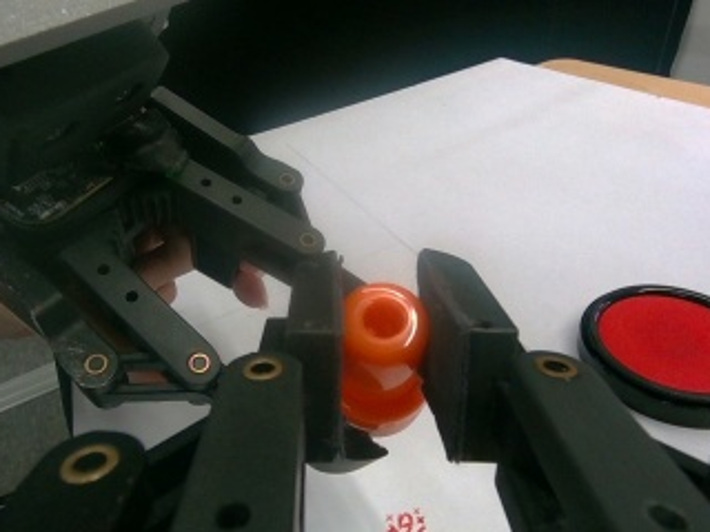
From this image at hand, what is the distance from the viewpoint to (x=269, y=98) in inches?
24.26

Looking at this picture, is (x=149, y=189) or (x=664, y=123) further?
(x=664, y=123)

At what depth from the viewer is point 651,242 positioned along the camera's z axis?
0.892 ft

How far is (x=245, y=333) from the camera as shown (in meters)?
0.254

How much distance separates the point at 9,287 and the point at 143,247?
52mm

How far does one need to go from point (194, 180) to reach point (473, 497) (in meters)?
0.143

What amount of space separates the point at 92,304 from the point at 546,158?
33.5cm

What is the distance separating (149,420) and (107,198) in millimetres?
131

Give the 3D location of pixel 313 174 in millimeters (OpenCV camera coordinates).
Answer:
(-34, -75, 392)

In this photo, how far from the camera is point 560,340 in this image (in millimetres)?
225

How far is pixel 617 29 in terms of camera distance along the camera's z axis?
1.043 metres

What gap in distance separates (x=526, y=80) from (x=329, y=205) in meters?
0.280

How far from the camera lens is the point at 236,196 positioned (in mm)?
137

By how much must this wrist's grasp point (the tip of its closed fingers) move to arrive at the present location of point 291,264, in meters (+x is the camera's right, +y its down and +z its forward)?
(-0.023, -0.007, 0.025)

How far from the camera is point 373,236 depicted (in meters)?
0.311

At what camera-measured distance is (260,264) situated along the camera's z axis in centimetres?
14.3

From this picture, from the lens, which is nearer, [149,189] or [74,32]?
[74,32]

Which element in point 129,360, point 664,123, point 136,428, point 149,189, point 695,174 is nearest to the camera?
point 129,360

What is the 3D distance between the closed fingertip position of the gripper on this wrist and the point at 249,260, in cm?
5.0

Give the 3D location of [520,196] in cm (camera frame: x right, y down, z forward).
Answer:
(11.0, -4.7, 32.7)

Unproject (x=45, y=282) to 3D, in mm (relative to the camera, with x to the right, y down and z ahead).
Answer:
(-73, 4, 110)

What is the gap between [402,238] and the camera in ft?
0.999

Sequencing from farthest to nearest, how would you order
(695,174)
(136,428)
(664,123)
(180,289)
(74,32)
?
(664,123) → (695,174) → (180,289) → (136,428) → (74,32)

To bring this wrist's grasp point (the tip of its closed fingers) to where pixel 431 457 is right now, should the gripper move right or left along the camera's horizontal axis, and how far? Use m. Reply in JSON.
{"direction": "right", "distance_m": 0.025}

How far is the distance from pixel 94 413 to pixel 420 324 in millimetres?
202

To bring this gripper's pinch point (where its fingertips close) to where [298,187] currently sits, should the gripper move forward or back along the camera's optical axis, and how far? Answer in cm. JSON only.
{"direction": "forward", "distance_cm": 3.8}

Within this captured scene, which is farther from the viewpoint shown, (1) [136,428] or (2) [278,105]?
(2) [278,105]
